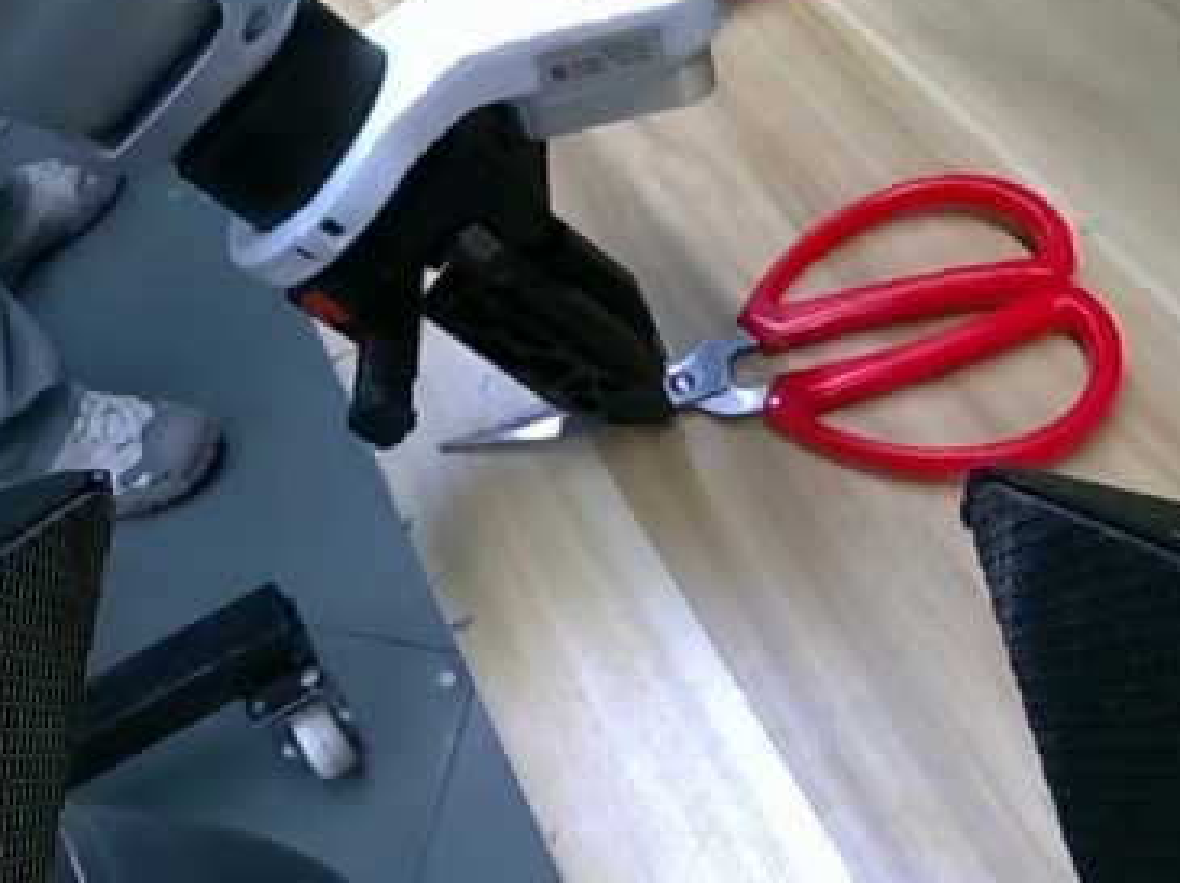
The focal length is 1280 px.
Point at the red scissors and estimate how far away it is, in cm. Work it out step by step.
Pixel: (1026, 295)
Endpoints: (741, 326), (1116, 326)
Apparent size = 1116 - 741 = 375 px
Real size: about 9.1 cm
Distance from the camera = focal length * real size / apparent size = 1280 * 9.1 / 375 = 31.1 cm
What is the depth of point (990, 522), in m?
0.099
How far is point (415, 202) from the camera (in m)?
0.281
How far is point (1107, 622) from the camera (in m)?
0.083
